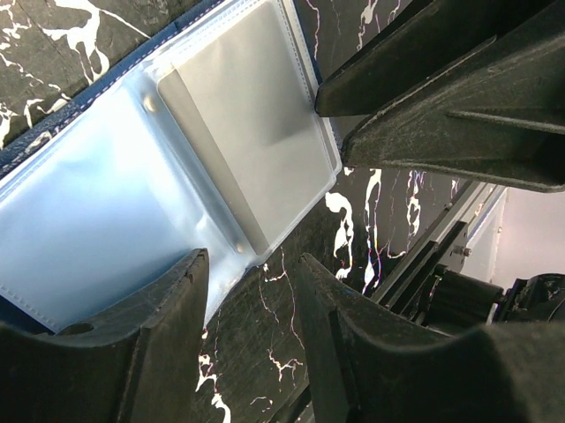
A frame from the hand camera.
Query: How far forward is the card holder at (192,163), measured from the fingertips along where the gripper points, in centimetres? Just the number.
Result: 1.6
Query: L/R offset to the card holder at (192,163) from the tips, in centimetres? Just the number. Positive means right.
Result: -2.0
